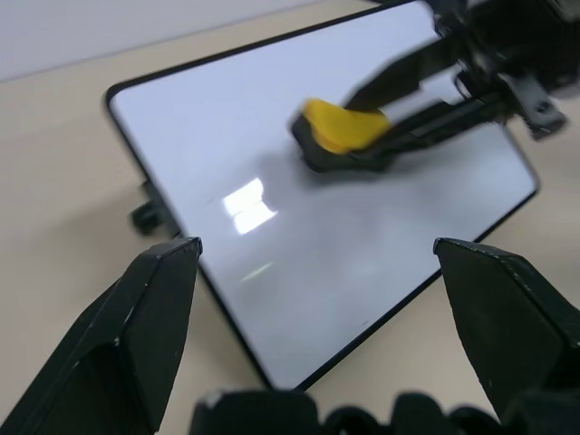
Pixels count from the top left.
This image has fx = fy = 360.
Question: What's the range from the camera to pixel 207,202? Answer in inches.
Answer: About 7.9 inches from the camera.

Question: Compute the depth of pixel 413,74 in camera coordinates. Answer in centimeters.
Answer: The depth is 19.3 centimeters.

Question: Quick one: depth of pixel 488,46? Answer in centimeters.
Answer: Looks like 16.6 centimeters.

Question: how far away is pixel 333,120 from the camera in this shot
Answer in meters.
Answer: Somewhere near 0.194 meters.

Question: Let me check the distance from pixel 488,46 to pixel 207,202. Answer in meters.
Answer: About 0.160 meters.

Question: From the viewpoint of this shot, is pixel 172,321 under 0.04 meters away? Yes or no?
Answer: no

